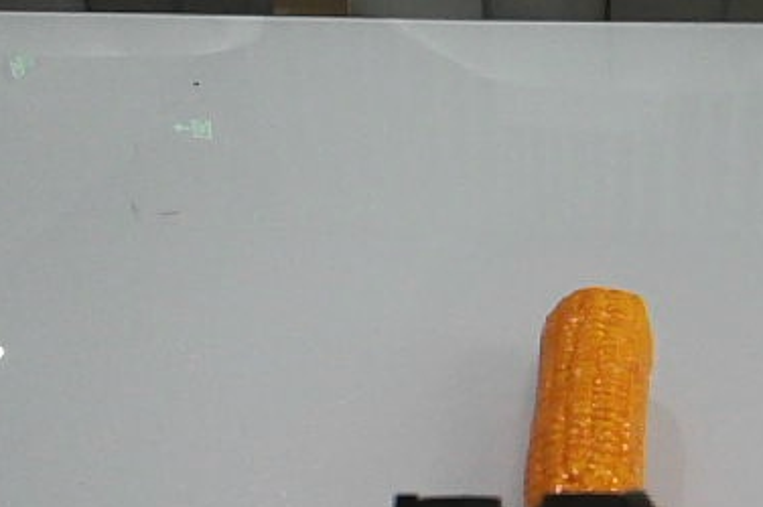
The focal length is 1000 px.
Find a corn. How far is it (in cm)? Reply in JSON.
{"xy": [593, 394], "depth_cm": 34.2}
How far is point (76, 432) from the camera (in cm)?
39.2
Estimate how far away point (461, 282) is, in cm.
49.0
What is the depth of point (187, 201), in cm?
56.8
